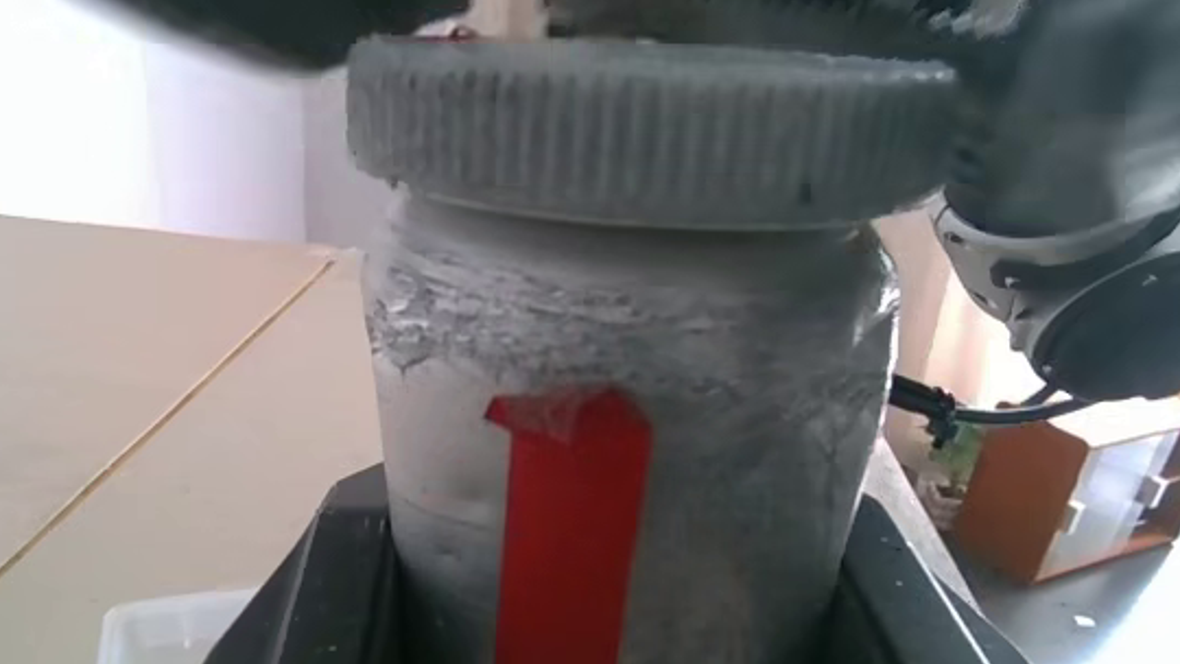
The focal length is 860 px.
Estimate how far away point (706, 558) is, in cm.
6.2
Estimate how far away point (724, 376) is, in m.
0.058
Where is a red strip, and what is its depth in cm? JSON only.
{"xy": [562, 649], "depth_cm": 6.4}
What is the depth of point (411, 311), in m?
0.063
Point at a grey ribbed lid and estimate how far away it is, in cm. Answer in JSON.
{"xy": [650, 123], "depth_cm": 5.3}
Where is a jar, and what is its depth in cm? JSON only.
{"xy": [628, 496], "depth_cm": 5.9}
